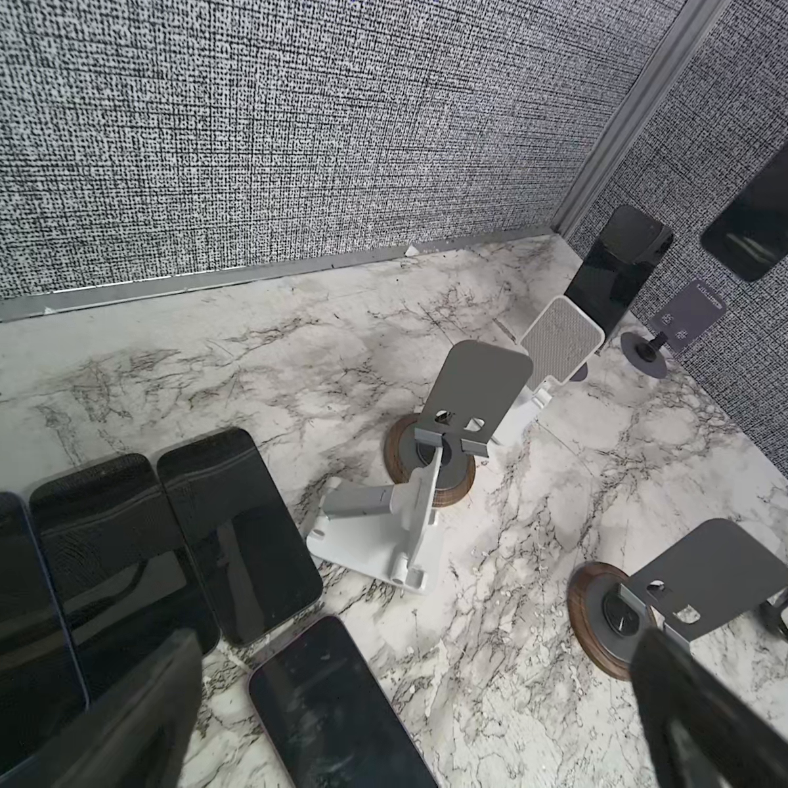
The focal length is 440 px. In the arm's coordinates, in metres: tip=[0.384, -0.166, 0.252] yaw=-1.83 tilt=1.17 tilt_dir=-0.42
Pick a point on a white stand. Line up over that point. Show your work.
White stand: pixel (377, 532)
Where the gripper would land: (279, 739)
Gap right in the picture: about 0.056 m
Gap up in the picture: about 0.130 m
Picture right, in the arm's axes = (cos(yaw), sin(yaw)) = (cos(-1.83), sin(-1.83)) = (-0.256, -0.967)
Picture up, in the arm's axes = (-sin(yaw), cos(yaw)) = (0.967, -0.256)
Move = gap right * picture right + gap up * picture up = 0.056 * (-0.256, -0.967) + 0.130 * (0.967, -0.256) = (0.111, -0.087) m
Target = tip + move = (0.384, -0.166) + (0.111, -0.087) = (0.495, -0.253) m
Distance to move = sqrt(0.111^2 + (-0.087)^2) = 0.141 m
Lined up before moving (within 0.02 m)? 0.141 >= 0.02, so no
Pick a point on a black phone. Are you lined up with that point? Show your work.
Black phone: pixel (114, 548)
Where the gripper would land: (279, 739)
Gap right in the picture: about -0.122 m
Gap up in the picture: about 0.095 m
Picture right, in the arm's axes = (cos(yaw), sin(yaw)) = (cos(-1.83), sin(-1.83)) = (-0.256, -0.967)
Picture up, in the arm's axes = (-sin(yaw), cos(yaw)) = (0.967, -0.256)
Move = gap right * picture right + gap up * picture up = -0.122 * (-0.256, -0.967) + 0.095 * (0.967, -0.256) = (0.123, 0.094) m
Target = tip + move = (0.384, -0.166) + (0.123, 0.094) = (0.507, -0.072) m
Distance to move = sqrt(0.123^2 + 0.094^2) = 0.155 m
Lined up (within 0.02 m)? 0.155 >= 0.02, so no
